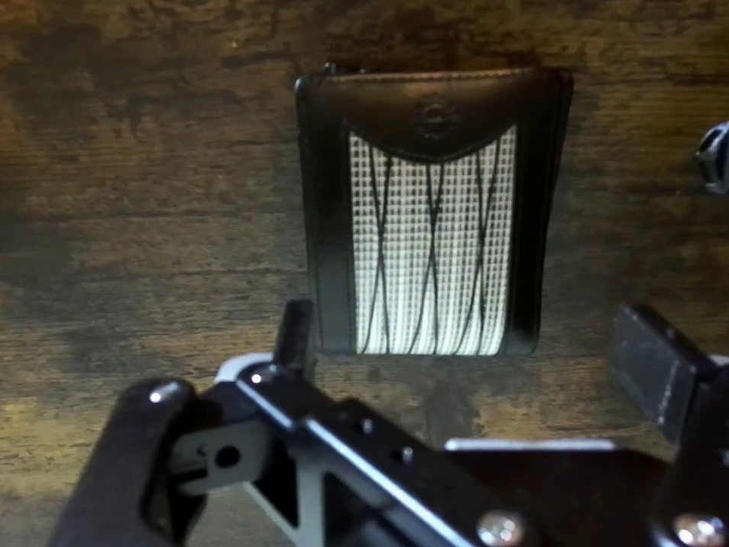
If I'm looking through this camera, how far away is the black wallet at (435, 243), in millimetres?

approx. 204 mm

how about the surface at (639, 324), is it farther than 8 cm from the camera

yes

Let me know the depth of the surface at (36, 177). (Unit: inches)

approx. 8.8 in

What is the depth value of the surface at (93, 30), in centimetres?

approx. 20.0 cm

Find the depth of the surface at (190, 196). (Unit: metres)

approx. 0.226 m

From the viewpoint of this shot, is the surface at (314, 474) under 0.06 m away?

no

